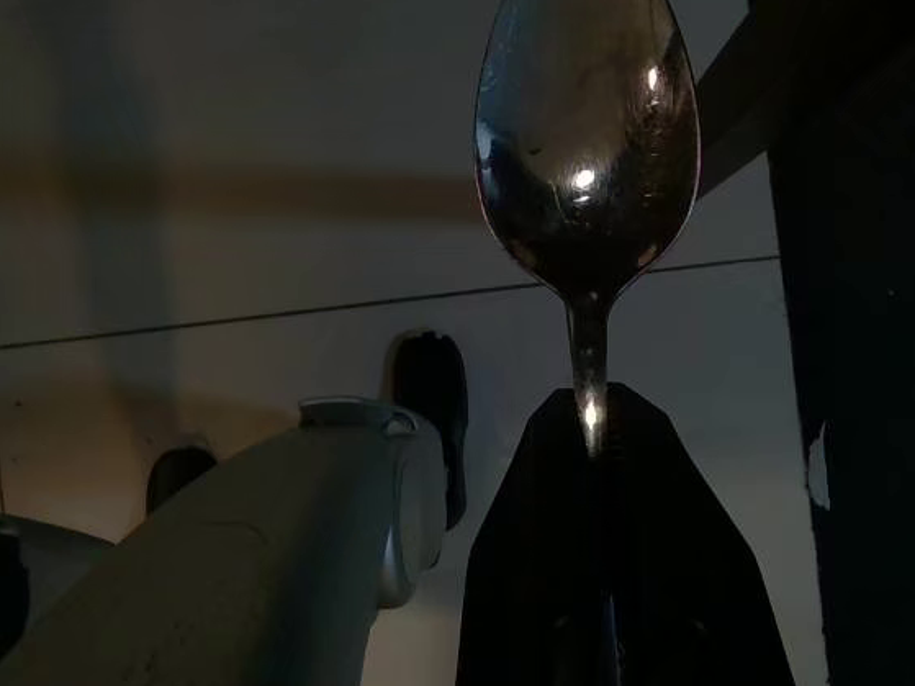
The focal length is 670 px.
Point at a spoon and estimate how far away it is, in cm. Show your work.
Position in the image: (586, 130)
Edges: (480, 201), (694, 201)
Apparent size = 694 − 480 = 214 px
Real size ≈ 3.5 cm
Depth = focal length × real size / apparent size = 670 × 3.5 / 214 = 11.0 cm
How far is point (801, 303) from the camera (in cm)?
64.8
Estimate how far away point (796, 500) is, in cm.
64.5
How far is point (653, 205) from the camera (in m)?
0.107
